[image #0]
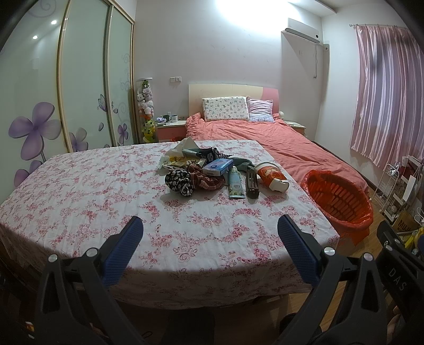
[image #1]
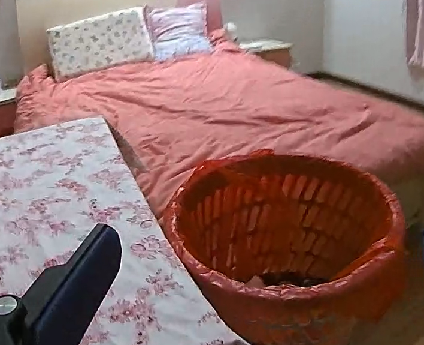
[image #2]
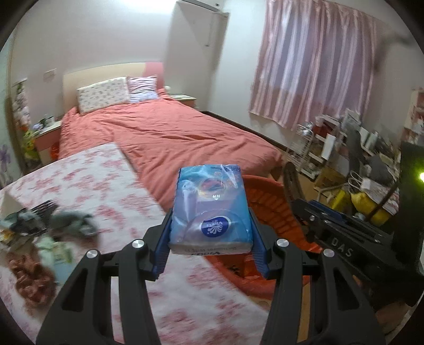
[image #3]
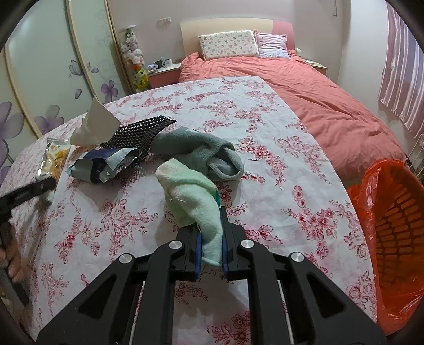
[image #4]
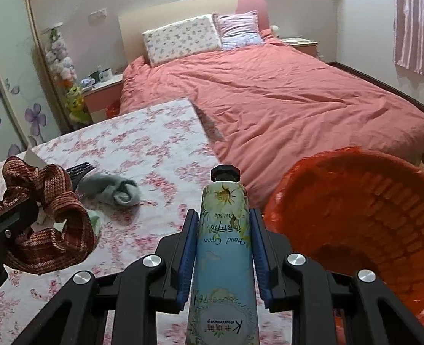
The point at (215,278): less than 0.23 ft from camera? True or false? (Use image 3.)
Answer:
False.
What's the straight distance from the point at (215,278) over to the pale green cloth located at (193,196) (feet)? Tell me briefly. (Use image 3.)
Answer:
It comes to 0.2 ft.
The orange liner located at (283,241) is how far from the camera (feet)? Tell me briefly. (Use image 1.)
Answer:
That's 1.9 ft.
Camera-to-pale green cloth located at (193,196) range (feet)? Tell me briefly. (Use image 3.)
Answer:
Estimated at 0.3 ft.
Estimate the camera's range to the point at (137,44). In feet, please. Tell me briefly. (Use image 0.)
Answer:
About 5.7 ft.
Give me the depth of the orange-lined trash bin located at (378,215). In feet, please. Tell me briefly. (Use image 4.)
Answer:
Looks like 1.1 ft.
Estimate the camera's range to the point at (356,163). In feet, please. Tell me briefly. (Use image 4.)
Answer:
The depth is 1.0 ft.
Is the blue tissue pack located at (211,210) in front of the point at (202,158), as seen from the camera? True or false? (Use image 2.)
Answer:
True.
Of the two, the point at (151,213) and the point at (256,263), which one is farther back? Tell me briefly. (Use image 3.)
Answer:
The farther one is the point at (151,213).
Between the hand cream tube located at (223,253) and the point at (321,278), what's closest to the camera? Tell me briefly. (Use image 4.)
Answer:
The point at (321,278) is closer.
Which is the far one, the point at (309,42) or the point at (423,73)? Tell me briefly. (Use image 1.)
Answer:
The point at (309,42), it's more distant.
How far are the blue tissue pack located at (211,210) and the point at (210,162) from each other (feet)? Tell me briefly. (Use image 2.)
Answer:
I'd say 2.5 ft.
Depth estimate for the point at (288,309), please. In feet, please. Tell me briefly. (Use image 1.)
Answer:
Estimated at 1.0 ft.
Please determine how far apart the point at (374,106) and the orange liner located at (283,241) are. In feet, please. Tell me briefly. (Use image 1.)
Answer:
roughly 3.2 ft
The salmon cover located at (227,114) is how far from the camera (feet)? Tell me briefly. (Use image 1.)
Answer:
The depth is 4.7 ft.
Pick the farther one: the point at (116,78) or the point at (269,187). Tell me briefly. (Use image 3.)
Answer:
The point at (116,78) sits farther back.
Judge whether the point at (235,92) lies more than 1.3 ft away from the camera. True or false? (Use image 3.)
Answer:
False.
